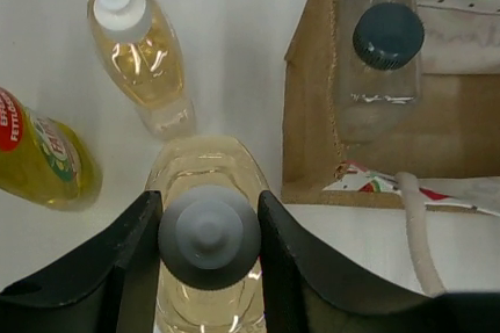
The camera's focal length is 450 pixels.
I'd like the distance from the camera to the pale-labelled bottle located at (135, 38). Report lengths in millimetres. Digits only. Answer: 265
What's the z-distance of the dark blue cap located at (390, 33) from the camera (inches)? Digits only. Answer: 9.5
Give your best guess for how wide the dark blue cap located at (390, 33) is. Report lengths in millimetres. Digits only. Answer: 36
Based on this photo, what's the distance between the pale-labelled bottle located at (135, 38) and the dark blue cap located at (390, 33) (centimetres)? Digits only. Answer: 14.2
